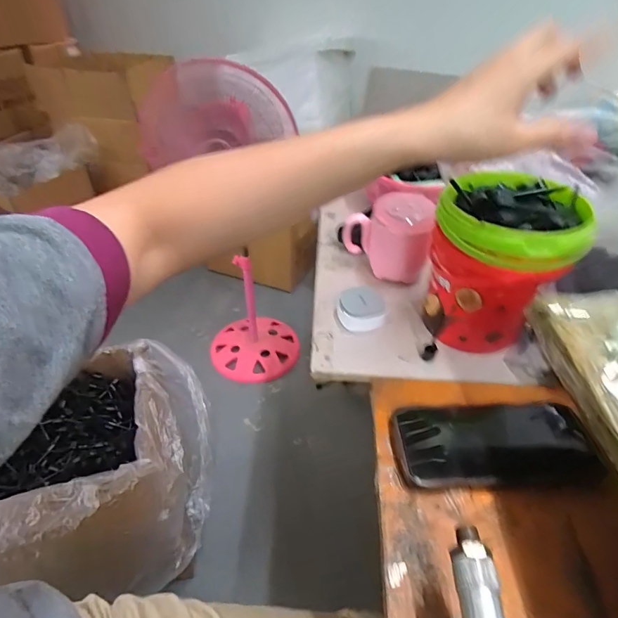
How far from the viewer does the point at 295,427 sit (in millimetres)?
1206

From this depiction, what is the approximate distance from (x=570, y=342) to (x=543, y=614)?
18.5 cm

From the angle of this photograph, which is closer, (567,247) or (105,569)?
(567,247)

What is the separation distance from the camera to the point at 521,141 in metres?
0.297

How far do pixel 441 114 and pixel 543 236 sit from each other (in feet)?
0.478

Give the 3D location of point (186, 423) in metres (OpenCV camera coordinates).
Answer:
(-0.256, 0.240, 0.839)

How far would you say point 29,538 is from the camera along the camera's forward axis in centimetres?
52.8

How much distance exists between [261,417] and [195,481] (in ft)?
1.370

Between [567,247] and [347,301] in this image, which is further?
[347,301]

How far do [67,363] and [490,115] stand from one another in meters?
0.308

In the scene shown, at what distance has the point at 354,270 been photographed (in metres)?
0.573

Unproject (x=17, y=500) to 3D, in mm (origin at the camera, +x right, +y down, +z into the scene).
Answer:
(-424, 278, 568)

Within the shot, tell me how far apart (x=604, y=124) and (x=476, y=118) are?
1.364 feet

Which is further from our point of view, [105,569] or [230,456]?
[230,456]

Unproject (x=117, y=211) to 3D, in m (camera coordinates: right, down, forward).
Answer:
(-0.120, -0.060, 0.258)

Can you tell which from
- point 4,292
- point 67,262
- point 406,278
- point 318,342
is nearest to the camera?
point 4,292

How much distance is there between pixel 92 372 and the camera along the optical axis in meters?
0.822

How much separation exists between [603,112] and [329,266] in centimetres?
41.1

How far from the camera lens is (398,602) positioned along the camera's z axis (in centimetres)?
27.5

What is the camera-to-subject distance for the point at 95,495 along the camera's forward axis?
0.563m

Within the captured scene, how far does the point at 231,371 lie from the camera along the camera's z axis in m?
1.334

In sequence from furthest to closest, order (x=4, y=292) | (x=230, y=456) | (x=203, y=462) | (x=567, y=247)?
(x=230, y=456) > (x=203, y=462) > (x=567, y=247) > (x=4, y=292)

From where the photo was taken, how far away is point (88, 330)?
220 mm
